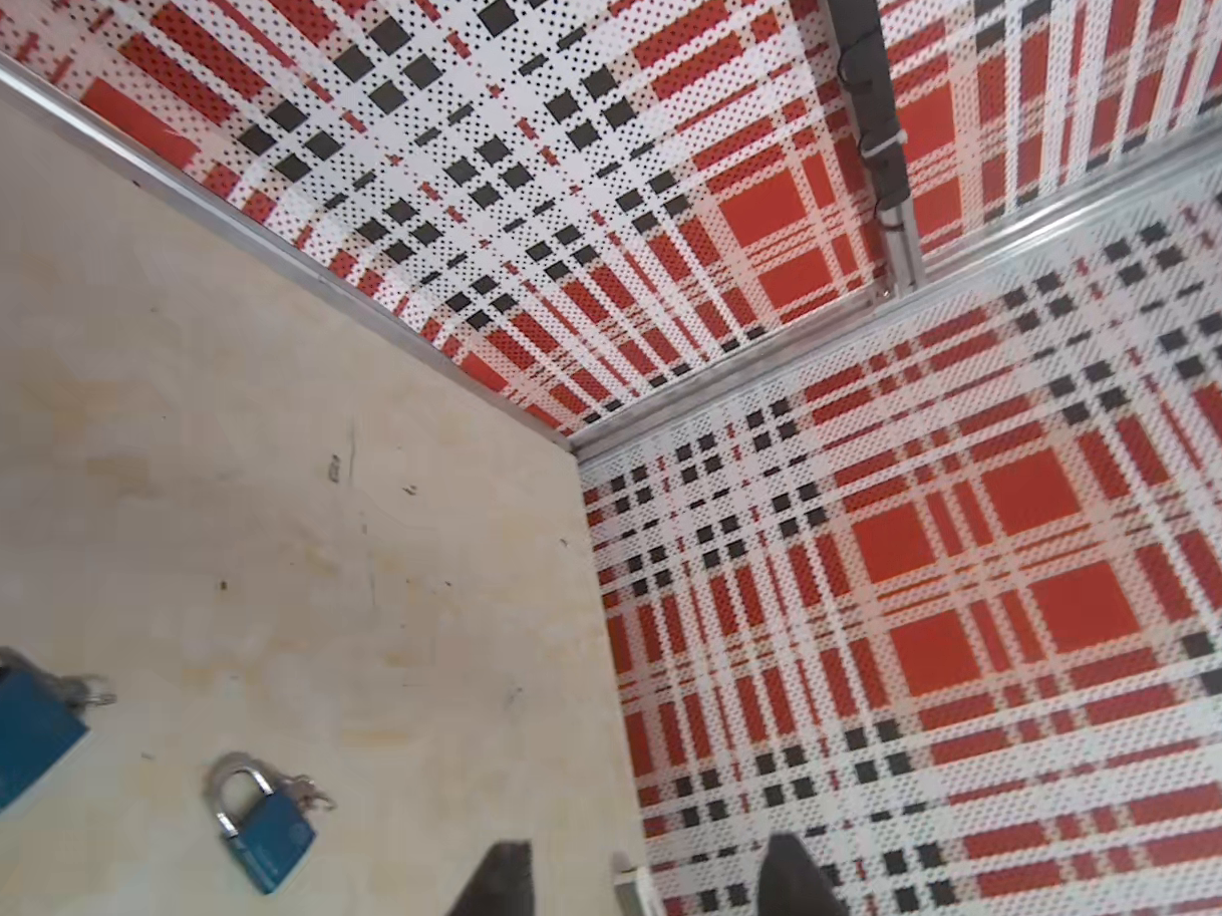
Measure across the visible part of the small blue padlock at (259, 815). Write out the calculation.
Physical size ≈ 6.3 cm
Edges: (210, 777), (306, 852)
Size in the image = √((306 − 210)² + (852 − 777)²) = 122 px
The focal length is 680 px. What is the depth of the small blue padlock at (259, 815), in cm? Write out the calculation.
Distance = focal length × physical size ÷ size in the image = 680 × 6.3 ÷ 122 = 35.1 cm
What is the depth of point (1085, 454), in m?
0.676
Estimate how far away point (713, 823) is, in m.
0.748
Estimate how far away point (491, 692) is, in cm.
57.2
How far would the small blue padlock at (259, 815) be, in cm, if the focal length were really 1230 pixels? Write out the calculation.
Distance = focal length × physical size ÷ size in the image = 1230 × 6.3 ÷ 122 = 63.5 cm
